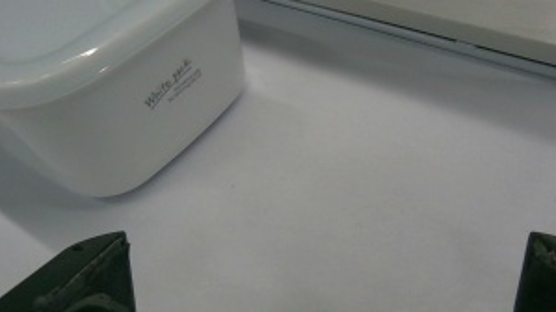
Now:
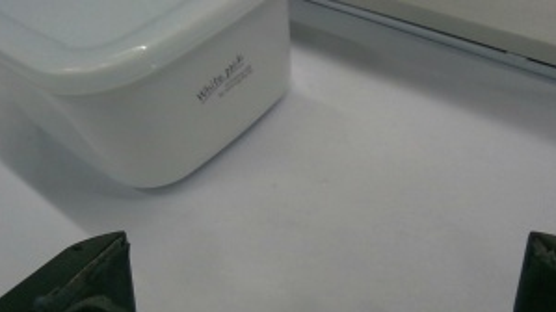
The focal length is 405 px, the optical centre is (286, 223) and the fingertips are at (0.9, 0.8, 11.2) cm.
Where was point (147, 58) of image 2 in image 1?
[92, 65]
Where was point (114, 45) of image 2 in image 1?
[56, 55]
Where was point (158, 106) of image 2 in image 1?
[106, 115]
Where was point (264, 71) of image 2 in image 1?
[214, 74]
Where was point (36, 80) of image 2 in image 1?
out of view
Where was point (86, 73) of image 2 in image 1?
[28, 85]
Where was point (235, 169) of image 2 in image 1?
[194, 173]
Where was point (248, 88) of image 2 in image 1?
[199, 91]
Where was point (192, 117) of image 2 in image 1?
[142, 124]
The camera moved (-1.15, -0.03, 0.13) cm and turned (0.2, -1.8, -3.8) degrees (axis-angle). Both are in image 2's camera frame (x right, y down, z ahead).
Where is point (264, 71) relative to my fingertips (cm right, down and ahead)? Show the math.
Same point in image 1: (214, 74)
Lens distortion: small
Corrected for the turn = (214, 74) rotated by (-0.2, 1.8, 3.8) degrees = (237, 72)
Parallax in x = 237 - 264 = -27 px
Pixels from centre = 237 - 286 = -49 px
Depth = (focal length * move right - pixels from centre * move ahead) / parallax = (405 * (-1.15) - (-49) * 0.13) / (-27) = (-465.75 - (-6.37)) / (-27) = -459.38 / (-27) = 17.0 cm
Right of the camera = (x - centre x) * depth / focal length = (264 - 286) * 17.0 / 405 = -0.9 cm
Down from the camera = (y - centre y) * depth / focal length = (71 - 223) * 17.0 / 405 = -6.4 cm
From the fingertips = (right, down, depth) - fingertips = (-0.9, -6.4, 17.0) - (0.9, 0.8, 11.2) = (-1.8, -7.2, 5.8) cm
If I closed now, would that point be between the fingertips? no
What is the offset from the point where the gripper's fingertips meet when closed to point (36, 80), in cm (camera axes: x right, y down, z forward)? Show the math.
Same point in image 1: out of view, so can't triangulate
Depth by eye ~ 12.3 cm
Right of the camera = (x - centre x) * depth / focal length = (36 - 286) * 12.3 / 405 = -7.6 cm
Down from the camera = (y - centre y) * depth / focal length = (80 - 223) * 12.3 / 405 = -4.3 cm
From the fingertips = (right, down, depth) - fingertips = (-7.6, -4.3, 12.3) - (0.9, 0.8, 11.2) = (-8.5, -5.1, 1.1) cm
If I closed now, would that point be between the fingertips? no
